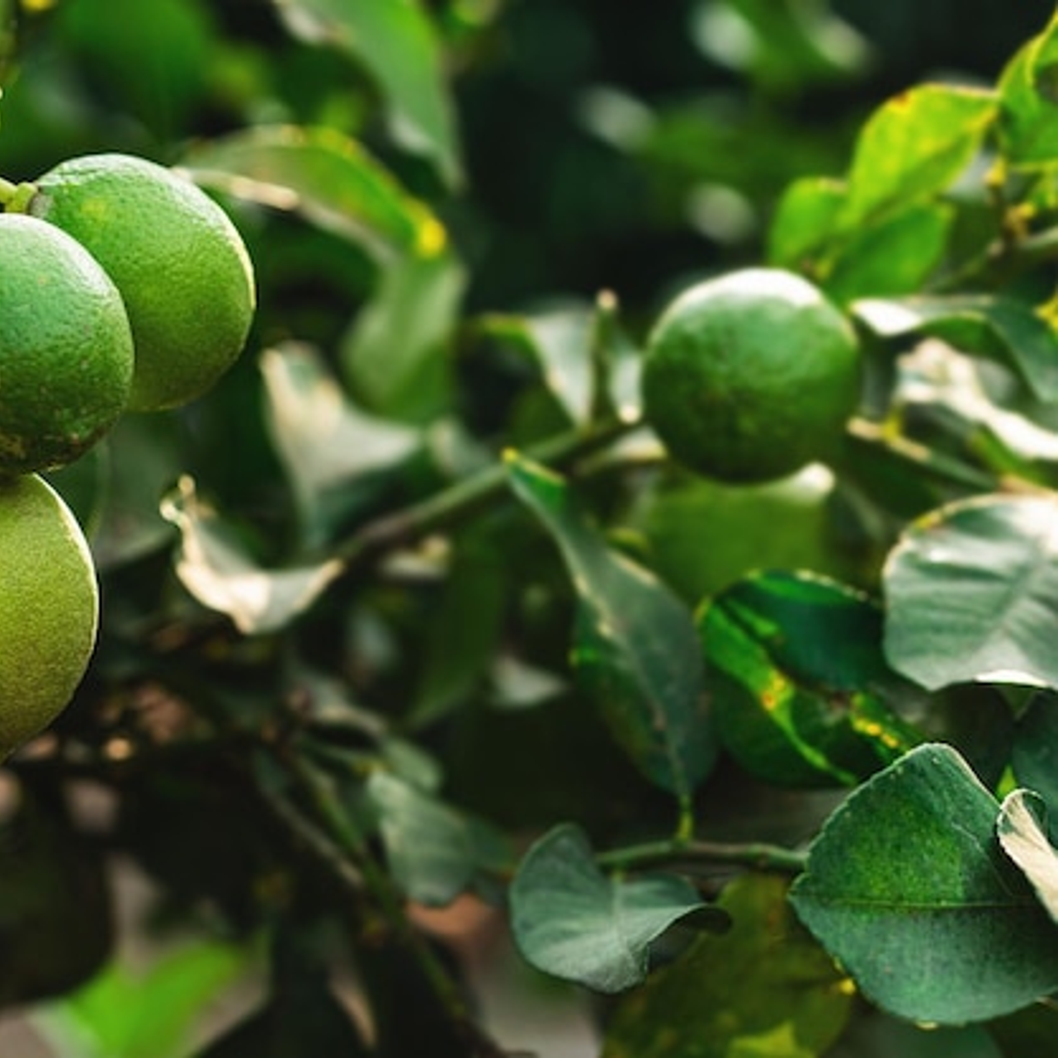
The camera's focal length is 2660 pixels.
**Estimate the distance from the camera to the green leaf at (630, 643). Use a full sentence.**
In camera coordinates, the green leaf at (630, 643) has a depth of 21.8 inches.

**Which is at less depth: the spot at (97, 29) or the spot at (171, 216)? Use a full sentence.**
In the depth comparison of the spot at (97, 29) and the spot at (171, 216), the closer one is the spot at (171, 216).

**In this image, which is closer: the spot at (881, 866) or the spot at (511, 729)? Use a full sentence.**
Weighing the spot at (881, 866) against the spot at (511, 729) for camera distance, the nearer is the spot at (881, 866).

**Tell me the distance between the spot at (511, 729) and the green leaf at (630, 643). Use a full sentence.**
The Euclidean distance from the spot at (511, 729) to the green leaf at (630, 643) measures 3.5 inches.

